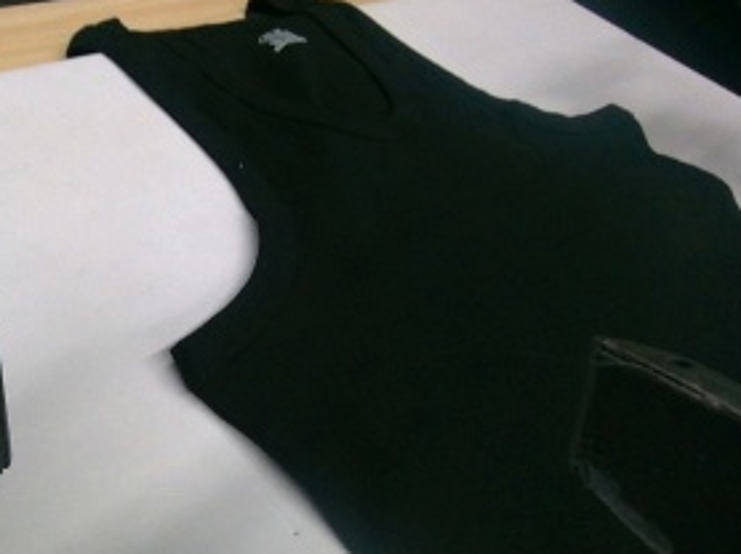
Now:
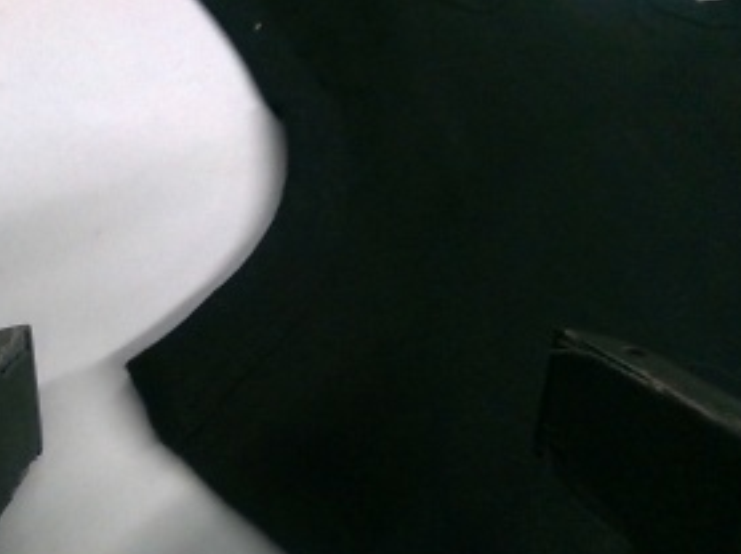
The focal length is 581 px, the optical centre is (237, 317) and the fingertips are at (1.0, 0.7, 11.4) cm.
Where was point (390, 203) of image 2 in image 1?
[322, 266]
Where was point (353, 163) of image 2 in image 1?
[299, 244]
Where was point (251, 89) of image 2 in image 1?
[239, 202]
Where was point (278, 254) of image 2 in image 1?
[250, 298]
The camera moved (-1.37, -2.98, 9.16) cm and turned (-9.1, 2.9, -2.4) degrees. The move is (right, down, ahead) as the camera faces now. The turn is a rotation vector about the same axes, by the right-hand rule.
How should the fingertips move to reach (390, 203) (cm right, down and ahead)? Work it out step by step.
Match in image 1: (322, 266)
Lens distortion: small
Corrected for the turn = (322, 266) rotated by (9.1, -2.9, 2.4) degrees = (298, 175)
Parallax in x = 298 − 390 = -92 px
Pixels from centre = 298 − 237 = 61 px
Depth = (focal length × move right − pixels from centre × move ahead) ÷ parallax = (581 × (-1.37) − 61 × 9.16) ÷ (-92) = (-795.97 − 558.76) ÷ (-92) = -1354.73 ÷ (-92) = 14.7 cm
Right of the camera = (x − centre x) × depth ÷ focal length = (390 − 237) × 14.7 ÷ 581 = 3.9 cm
Down from the camera = (y − centre y) × depth ÷ focal length = (203 − 317) × 14.7 ÷ 581 = -2.9 cm
Offset = (right, down, depth) − fingertips = (3.9, -2.9, 14.7) − (1.0, 0.7, 11.4) = (2.9, -3.6, 3.3) cm
Between the fingers? no
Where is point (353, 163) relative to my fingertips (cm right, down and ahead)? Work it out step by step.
Match in image 1: (299, 244)
Lens distortion: small
Corrected for the turn = (299, 244) rotated by (9.1, -2.9, 2.4) degrees = (276, 150)
Parallax in x = 276 − 353 = -77 px
Pixels from centre = 276 − 237 = 39 px
Depth = (focal length × move right − pixels from centre × move ahead) ÷ parallax = (581 × (-1.37) − 39 × 9.16) ÷ (-77) = (-795.97 − 357.24) ÷ (-77) = -1153.21 ÷ (-77) = 15.0 cm
Right of the camera = (x − centre x) × depth ÷ focal length = (353 − 237) × 15.0 ÷ 581 = 3.0 cm
Down from the camera = (y − centre y) × depth ÷ focal length = (163 − 317) × 15.0 ÷ 581 = -4.0 cm
Offset = (right, down, depth) − fingertips = (3.0, -4.0, 15.0) − (1.0, 0.7, 11.4) = (2.0, -4.7, 3.6) cm
Between the fingers? no
